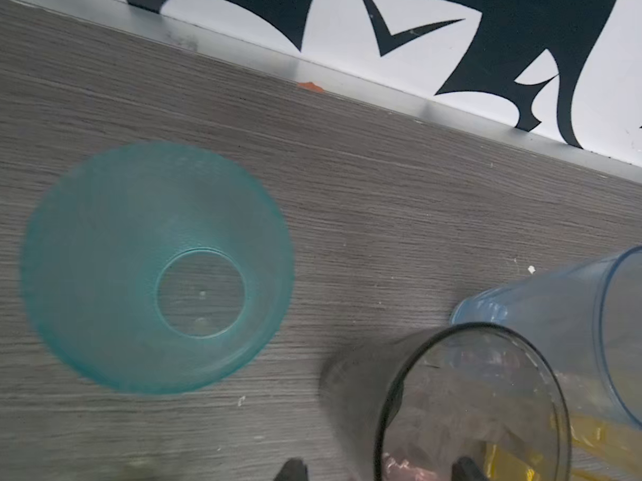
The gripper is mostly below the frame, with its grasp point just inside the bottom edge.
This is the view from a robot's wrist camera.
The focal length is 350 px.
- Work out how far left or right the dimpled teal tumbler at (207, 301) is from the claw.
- 10.4 cm left.
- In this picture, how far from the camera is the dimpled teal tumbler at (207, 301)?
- I'd estimate 22.1 cm.
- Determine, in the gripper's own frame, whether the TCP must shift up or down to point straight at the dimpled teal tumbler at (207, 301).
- Move down.
